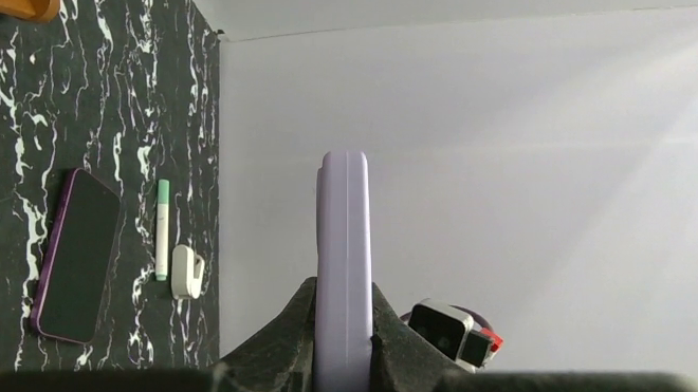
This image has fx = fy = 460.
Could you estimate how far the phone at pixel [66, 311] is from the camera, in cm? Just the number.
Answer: 37.3
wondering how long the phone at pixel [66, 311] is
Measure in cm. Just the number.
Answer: 14.5
